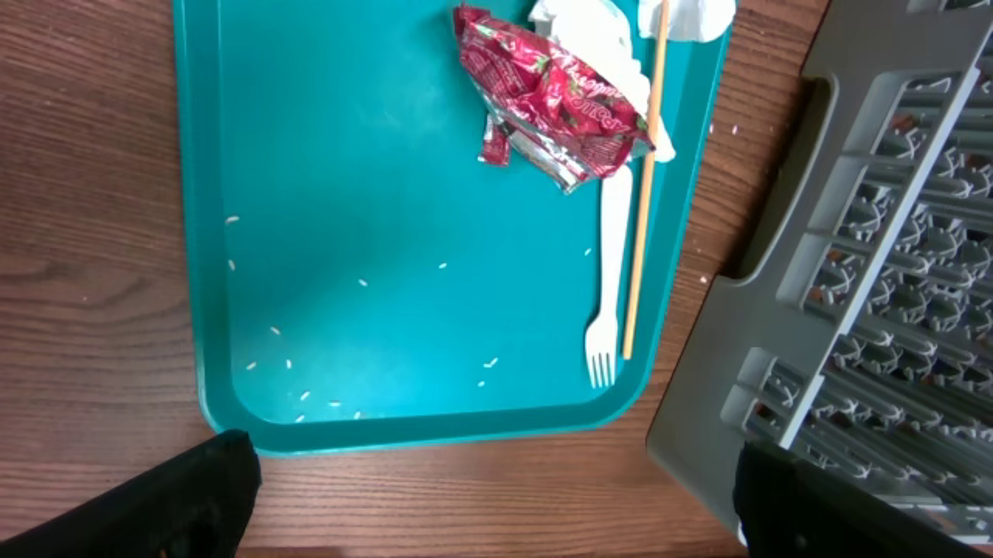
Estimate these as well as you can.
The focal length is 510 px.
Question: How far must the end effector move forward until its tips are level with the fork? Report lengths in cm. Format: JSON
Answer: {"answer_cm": 25.0}

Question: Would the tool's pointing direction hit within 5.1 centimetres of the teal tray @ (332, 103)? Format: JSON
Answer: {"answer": false}

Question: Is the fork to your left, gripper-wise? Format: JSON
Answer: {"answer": false}

